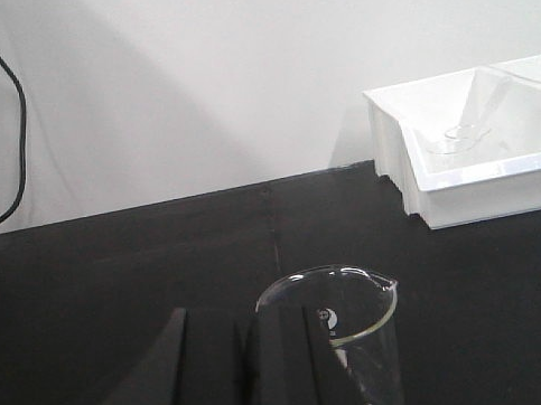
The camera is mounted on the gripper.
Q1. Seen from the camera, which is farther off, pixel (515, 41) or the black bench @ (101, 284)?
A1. pixel (515, 41)

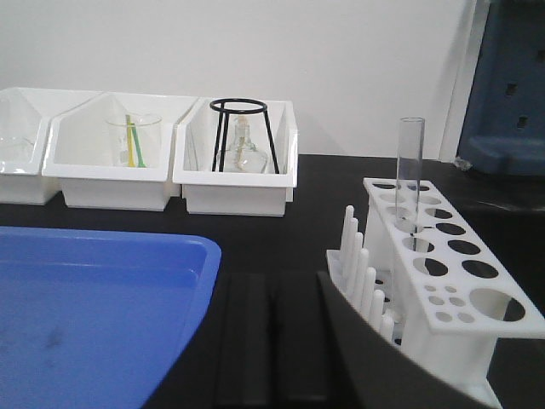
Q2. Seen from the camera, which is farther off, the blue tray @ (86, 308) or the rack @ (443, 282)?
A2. the blue tray

